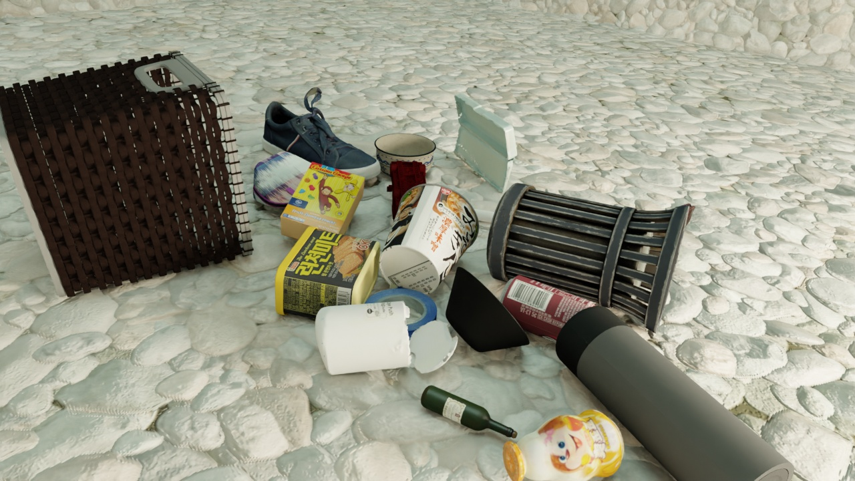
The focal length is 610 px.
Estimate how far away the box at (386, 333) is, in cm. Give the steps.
Edge pixels: (316, 340), (457, 337)
Real span ≈ 16.0 cm
Apparent span = √((457 - 316)² + (340 - 337)²) = 141 px
Distance = focal length × real span / apparent span = 610 × 16.0 / 141 = 69.2 cm
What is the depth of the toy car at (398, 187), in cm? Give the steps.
Edge pixels: (392, 161), (392, 218)
Real span ≈ 9.5 cm
Apparent span = 218 - 161 = 57 px
Distance = focal length × real span / apparent span = 610 × 9.5 / 57 = 101.7 cm
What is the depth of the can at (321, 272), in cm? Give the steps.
Edge pixels: (275, 275), (377, 275)
Real span ≈ 13.3 cm
Apparent span = 377 - 275 = 102 px
Distance = focal length × real span / apparent span = 610 × 13.3 / 102 = 79.5 cm
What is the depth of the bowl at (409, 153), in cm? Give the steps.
Edge pixels: (375, 148), (435, 148)
Real span ≈ 11.4 cm
Apparent span = 435 - 375 = 60 px
Distance = focal length × real span / apparent span = 610 × 11.4 / 60 = 115.9 cm
